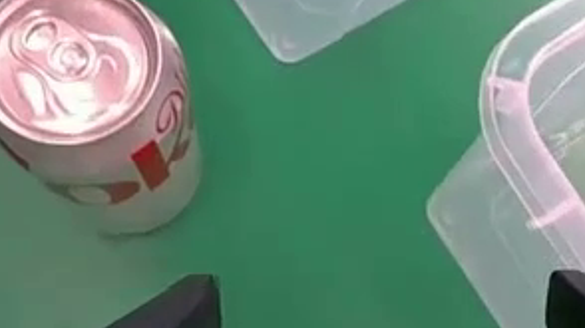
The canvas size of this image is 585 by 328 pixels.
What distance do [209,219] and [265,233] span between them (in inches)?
1.08

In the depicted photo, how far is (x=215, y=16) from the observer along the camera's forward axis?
34.3 cm

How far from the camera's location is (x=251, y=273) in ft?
1.015

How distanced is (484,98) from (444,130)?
0.508 feet

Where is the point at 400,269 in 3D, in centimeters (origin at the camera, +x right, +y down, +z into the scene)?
(5.4, 5.2, 31.5)

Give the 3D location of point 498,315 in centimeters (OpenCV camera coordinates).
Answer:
(10.2, 7.5, 30.9)

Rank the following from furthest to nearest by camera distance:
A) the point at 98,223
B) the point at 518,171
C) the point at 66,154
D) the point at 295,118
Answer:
1. the point at 295,118
2. the point at 98,223
3. the point at 66,154
4. the point at 518,171

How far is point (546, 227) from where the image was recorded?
17.2 cm

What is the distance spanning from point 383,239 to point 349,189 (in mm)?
30

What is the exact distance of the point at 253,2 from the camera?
0.343 metres

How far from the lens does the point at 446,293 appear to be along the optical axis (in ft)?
1.028

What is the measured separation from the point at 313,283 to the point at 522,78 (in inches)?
6.32

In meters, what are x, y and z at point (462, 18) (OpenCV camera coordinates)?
(0.094, -0.080, 0.356)

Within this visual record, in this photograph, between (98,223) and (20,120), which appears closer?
(20,120)

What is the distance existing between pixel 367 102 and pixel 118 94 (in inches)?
6.50

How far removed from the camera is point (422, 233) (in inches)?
12.60

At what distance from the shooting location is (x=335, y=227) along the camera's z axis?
0.318 metres

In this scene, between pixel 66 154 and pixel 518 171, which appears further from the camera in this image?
pixel 66 154

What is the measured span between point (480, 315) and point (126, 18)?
0.702 feet

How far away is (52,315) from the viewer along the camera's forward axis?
0.975 ft

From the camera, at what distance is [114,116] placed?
198 mm

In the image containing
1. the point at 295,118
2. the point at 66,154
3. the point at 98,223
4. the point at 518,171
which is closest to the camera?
the point at 518,171

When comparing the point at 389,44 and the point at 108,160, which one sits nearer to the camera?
the point at 108,160
